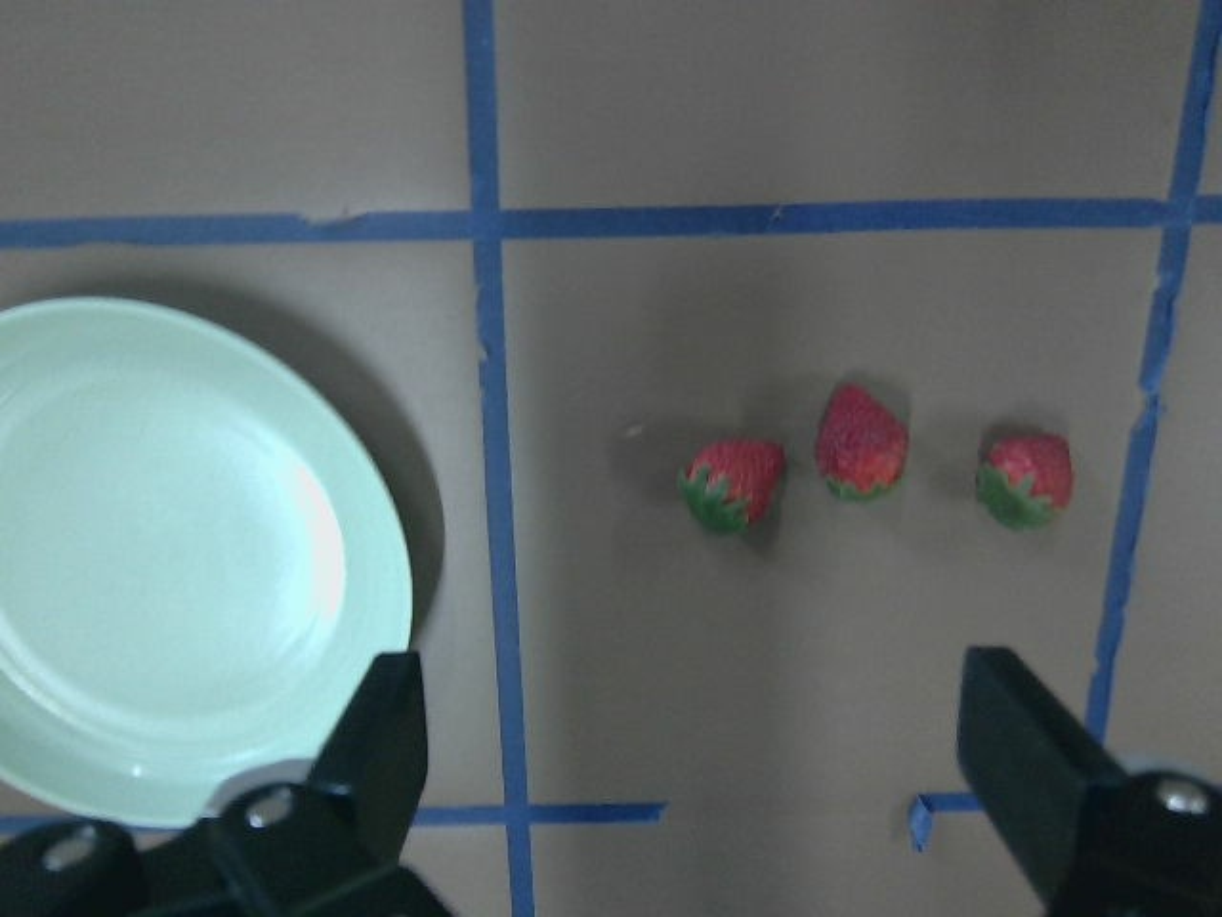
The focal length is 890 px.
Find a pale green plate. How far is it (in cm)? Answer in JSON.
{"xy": [205, 577], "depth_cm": 33.4}
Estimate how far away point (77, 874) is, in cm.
8.8
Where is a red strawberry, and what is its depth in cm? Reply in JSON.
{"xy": [728, 486], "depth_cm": 30.2}
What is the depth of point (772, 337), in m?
0.316
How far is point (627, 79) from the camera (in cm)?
29.0
